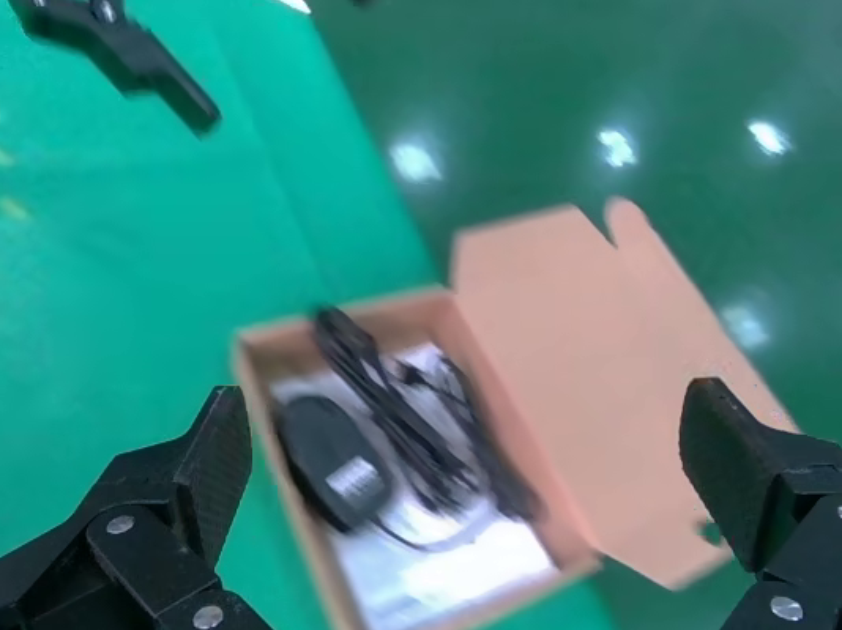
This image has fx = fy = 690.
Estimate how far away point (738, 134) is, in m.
0.886
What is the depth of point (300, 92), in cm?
72.3
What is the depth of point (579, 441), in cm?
50.4
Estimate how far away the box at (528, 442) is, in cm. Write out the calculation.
Physical span ≈ 27.2 cm
Edge pixels: (454, 252), (581, 576)
Span in pixels = √((581 - 454)² + (576 - 252)²) = 348 px
Distance = focal length × physical span / span in pixels = 690 × 27.2 / 348 = 53.9 cm
